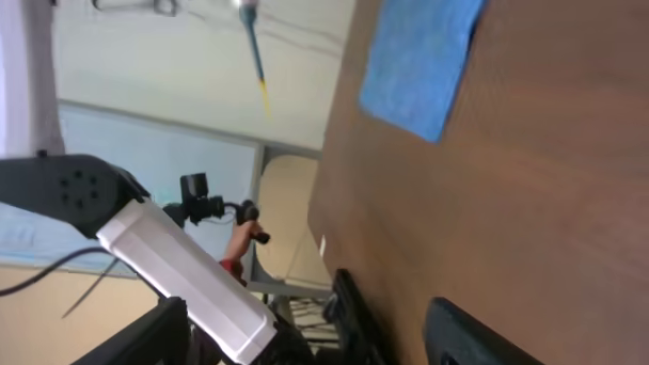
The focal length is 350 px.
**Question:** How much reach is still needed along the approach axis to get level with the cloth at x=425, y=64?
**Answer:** about 402 millimetres

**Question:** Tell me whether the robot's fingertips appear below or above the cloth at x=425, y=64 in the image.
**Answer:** below

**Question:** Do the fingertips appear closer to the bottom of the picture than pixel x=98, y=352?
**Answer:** no

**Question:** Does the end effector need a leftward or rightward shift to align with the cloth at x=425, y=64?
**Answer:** right

